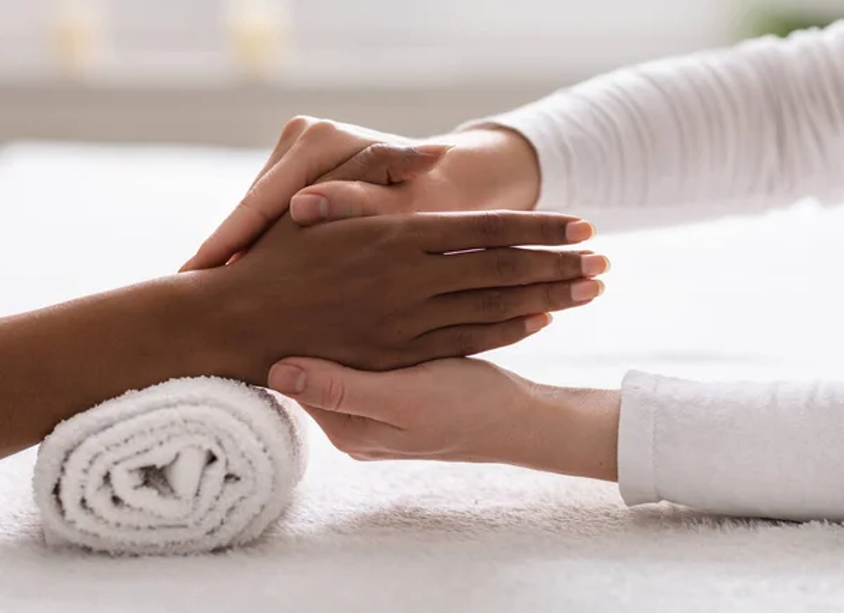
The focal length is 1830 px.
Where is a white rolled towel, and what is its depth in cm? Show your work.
Position in the image: (172, 470)
Opposite edges: (37, 495), (304, 444)
Apparent size = √((304 - 37)² + (495 - 444)²) = 272 px
True size ≈ 11.8 cm
Depth = focal length · true size / apparent size = 1830 · 11.8 / 272 = 79.4 cm
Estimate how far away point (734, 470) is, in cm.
81.1
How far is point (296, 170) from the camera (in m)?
0.894
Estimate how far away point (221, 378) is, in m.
0.829
